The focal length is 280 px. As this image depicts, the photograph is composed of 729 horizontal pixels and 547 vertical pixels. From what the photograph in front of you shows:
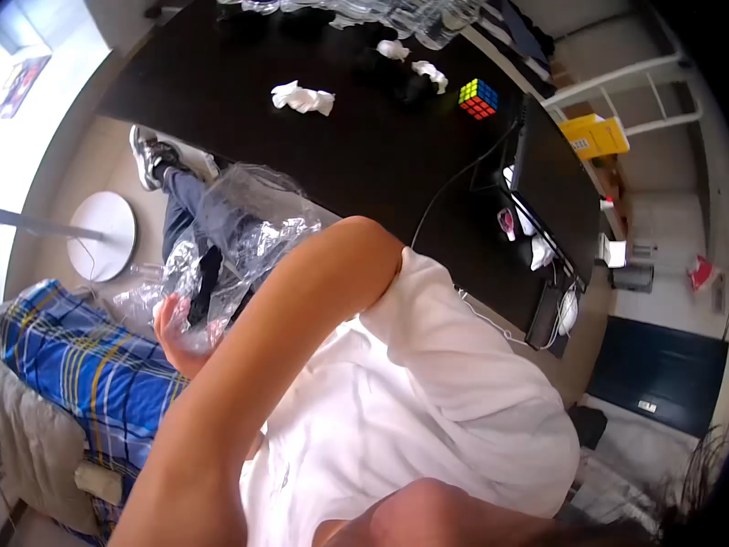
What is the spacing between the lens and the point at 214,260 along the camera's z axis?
0.419 m

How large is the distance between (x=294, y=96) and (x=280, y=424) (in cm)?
48.8

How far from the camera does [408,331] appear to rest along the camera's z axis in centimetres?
21.5

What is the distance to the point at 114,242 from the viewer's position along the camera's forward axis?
70.0cm

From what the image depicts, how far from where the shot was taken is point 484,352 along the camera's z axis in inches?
7.62

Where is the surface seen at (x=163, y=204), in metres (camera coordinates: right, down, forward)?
(-0.689, -0.258, 0.774)

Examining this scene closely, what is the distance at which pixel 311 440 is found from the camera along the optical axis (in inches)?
13.31

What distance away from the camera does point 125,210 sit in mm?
707

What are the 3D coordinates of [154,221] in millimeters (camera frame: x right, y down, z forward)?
(-742, -203, 787)

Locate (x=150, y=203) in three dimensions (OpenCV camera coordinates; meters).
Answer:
(-0.755, -0.271, 0.772)

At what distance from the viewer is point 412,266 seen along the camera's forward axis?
0.765 ft

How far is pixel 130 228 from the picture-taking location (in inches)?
28.68

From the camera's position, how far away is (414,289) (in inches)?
8.72
